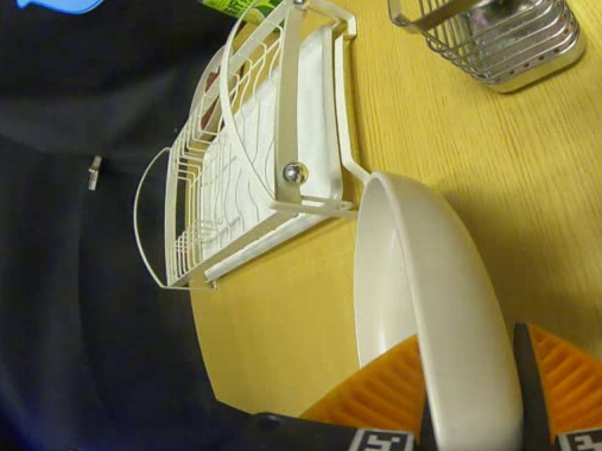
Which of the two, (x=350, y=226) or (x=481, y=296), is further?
(x=350, y=226)

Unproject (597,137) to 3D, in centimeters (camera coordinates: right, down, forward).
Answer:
(14.3, -5.0, 14.5)

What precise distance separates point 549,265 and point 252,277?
0.37 m

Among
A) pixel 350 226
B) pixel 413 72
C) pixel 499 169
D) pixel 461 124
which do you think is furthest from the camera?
pixel 350 226

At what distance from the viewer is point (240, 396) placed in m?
0.57

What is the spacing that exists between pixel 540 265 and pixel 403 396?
12.4cm

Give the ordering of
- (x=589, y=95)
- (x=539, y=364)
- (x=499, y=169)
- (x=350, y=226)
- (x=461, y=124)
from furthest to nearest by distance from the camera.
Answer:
1. (x=350, y=226)
2. (x=461, y=124)
3. (x=499, y=169)
4. (x=589, y=95)
5. (x=539, y=364)

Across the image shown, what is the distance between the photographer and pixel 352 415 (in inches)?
3.65

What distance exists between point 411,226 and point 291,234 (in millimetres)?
263

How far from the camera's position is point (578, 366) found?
0.288 ft

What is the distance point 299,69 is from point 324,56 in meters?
0.05

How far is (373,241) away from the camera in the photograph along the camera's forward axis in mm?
236

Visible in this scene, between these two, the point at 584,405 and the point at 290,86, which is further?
the point at 290,86

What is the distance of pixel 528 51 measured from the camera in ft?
0.51

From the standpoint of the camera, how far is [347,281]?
1.048 feet

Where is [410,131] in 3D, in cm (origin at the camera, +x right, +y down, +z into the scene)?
(7.7, -7.8, 26.6)

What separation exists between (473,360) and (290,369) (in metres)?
0.36

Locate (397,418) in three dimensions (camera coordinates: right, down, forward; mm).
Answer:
(18, 57, 88)

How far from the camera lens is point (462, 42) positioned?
158 millimetres

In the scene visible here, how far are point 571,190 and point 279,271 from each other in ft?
1.04

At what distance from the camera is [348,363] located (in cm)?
32.0

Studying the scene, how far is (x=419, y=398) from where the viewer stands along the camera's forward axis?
0.10 metres

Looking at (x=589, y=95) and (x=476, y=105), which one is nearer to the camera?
(x=589, y=95)
